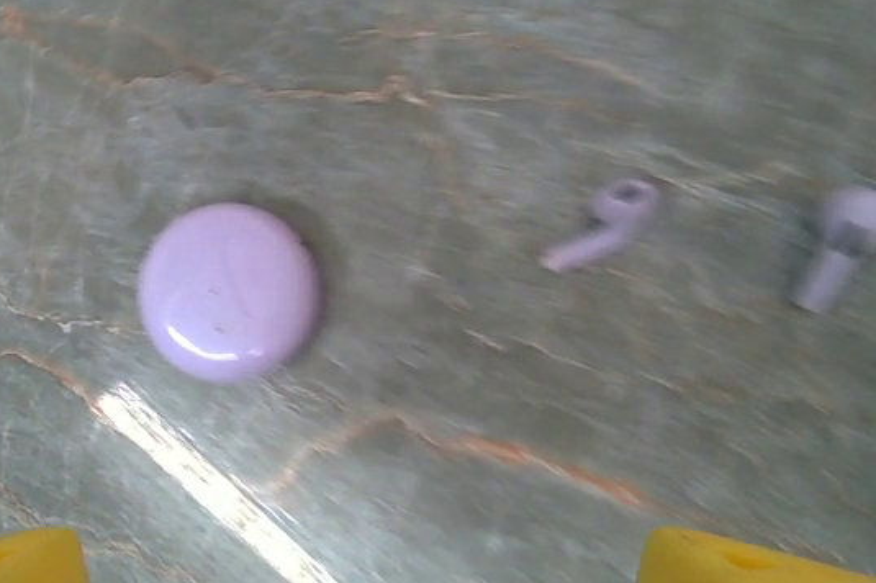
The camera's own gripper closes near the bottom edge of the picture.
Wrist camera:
remaining TCP advance to the lilac case at (230, 290): 3.4 inches
lateral and vertical gripper move to the lilac case at (230, 290): 1.3 inches to the left, 0.2 inches up
